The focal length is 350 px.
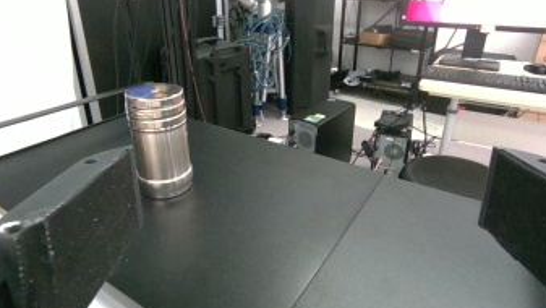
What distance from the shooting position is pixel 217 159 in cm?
32.4

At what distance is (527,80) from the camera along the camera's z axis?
1145 mm

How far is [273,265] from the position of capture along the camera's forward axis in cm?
20.9

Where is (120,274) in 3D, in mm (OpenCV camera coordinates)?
(-86, 68, 202)

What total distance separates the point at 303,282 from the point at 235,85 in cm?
198.5

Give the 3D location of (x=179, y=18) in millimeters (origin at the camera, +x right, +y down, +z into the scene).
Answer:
(-344, -497, 1269)

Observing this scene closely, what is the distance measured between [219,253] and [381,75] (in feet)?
9.955

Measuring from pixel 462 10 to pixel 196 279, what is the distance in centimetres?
150.3

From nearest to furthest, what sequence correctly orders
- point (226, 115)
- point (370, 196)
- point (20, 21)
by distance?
point (370, 196) < point (20, 21) < point (226, 115)

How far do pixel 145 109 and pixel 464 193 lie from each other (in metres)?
0.952

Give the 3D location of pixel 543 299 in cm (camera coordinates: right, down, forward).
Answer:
(14.6, 7.8, 19.1)

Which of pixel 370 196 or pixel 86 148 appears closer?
pixel 370 196

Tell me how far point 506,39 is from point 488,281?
2.737 metres

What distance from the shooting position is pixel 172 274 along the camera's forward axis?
202mm

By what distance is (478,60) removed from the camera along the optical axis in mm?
1381

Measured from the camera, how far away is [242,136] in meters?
0.369

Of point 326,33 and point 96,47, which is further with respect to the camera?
point 326,33

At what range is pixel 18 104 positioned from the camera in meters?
1.499

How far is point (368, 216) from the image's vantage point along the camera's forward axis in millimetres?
252

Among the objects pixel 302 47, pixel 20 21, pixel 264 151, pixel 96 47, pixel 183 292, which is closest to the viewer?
pixel 183 292

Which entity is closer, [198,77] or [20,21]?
[20,21]

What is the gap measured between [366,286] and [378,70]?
3.115m

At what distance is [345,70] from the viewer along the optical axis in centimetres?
327.5
